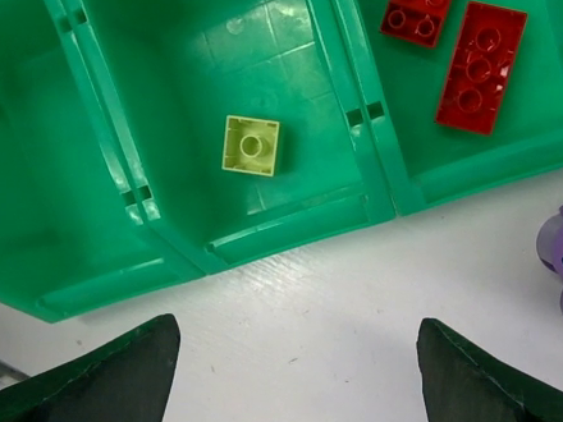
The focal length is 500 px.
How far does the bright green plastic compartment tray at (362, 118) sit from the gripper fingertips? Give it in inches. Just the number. 4.8
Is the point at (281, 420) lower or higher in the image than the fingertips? lower
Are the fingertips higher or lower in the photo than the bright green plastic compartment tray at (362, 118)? lower
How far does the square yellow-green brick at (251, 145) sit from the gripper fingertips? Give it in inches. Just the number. 7.1
